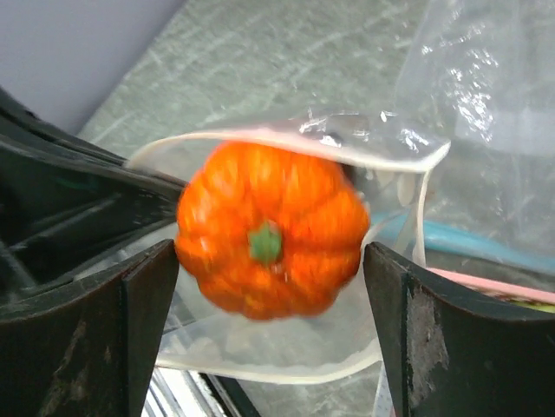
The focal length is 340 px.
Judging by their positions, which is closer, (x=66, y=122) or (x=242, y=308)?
(x=242, y=308)

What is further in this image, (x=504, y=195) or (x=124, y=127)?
(x=124, y=127)

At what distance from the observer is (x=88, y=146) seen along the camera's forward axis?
16.0 cm

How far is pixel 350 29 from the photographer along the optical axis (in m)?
0.384

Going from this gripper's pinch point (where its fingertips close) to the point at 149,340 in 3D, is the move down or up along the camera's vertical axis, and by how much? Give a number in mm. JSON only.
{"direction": "down", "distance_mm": 28}

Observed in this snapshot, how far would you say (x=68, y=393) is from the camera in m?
0.073

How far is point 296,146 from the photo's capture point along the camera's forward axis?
0.432ft

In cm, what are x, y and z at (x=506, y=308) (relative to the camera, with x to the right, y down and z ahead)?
(4.8, 2.2, 7.4)

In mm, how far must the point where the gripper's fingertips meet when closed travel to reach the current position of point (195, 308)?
266

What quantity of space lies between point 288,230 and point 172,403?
33.1 cm

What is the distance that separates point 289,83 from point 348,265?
0.312 meters

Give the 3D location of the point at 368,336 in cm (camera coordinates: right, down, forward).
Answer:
(7.7, 11.8, 30.6)

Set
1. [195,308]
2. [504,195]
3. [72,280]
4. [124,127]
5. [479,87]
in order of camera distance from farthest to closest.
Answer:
[124,127], [195,308], [479,87], [504,195], [72,280]

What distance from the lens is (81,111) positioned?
54.3 centimetres

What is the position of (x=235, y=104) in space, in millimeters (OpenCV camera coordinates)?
(-60, -125, 421)

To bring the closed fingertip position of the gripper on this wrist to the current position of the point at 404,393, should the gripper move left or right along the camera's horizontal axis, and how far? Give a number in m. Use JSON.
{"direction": "right", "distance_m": 0.040}

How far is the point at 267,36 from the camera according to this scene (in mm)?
427

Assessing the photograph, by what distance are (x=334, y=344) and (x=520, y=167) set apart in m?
0.228

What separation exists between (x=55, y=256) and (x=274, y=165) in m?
0.111

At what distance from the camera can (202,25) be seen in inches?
18.68

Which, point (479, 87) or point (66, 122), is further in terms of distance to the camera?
point (66, 122)

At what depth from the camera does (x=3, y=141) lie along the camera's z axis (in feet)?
0.411

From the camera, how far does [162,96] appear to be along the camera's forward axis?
18.60 inches

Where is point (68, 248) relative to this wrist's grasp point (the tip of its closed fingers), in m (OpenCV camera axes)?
(-0.097, 0.003, 0.007)

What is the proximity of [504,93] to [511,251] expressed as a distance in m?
0.144

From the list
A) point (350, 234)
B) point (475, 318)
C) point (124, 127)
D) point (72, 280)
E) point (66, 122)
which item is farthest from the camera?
point (66, 122)

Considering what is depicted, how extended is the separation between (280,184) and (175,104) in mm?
384
